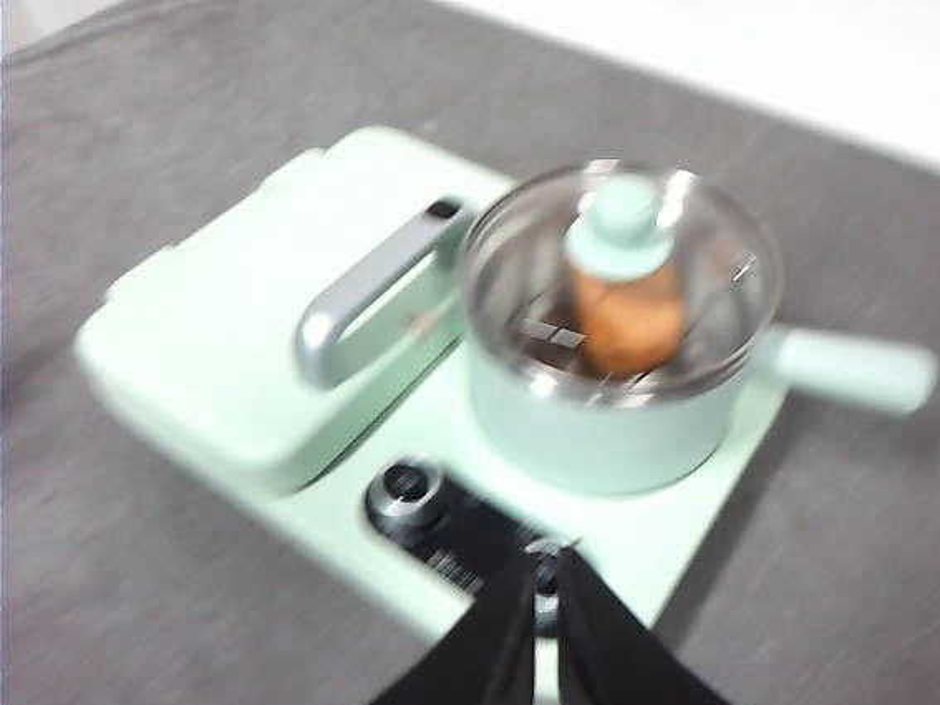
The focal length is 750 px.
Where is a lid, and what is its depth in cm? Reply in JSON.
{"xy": [614, 223], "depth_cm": 33.5}
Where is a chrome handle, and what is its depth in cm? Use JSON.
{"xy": [352, 294], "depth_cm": 38.2}
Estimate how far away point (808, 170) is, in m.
0.66
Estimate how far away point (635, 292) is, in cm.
36.3
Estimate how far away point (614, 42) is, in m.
0.77
